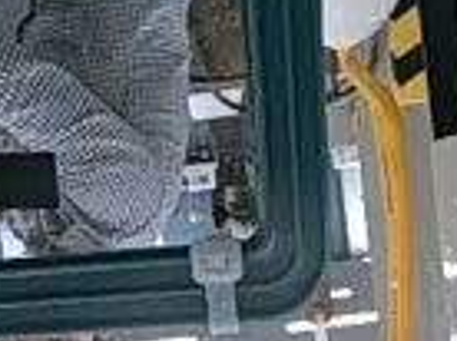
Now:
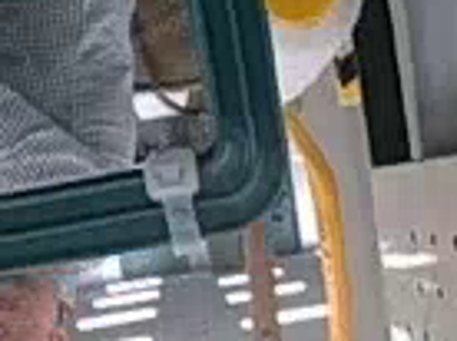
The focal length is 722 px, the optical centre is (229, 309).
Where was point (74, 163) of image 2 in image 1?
[128, 149]
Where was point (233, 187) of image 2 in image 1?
moved
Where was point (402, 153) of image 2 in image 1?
out of view
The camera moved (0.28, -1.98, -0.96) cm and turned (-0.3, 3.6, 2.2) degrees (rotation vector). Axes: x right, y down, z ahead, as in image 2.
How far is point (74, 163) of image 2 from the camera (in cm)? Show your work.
Match in image 1: (128, 149)
Lens distortion: small
With the camera's turn undone = (128, 149) rotated by (0.3, -3.6, -2.2) degrees = (75, 148)
Disparity in y = 148 - 163 = -15 px
Pixels from centre = 148 - 309 = -161 px
Depth = (focal length * move down - pixels from centre * move ahead) / disparity = (722 * (-1.98) - (-161) * (-0.96)) / (-15) = (-1429.56 - 154.56) / (-15) = -1584.12 / (-15) = 105.6 cm
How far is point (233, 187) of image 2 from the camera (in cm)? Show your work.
Match in image 1: it moved, so can't triangulate
Depth: about 11.0 cm
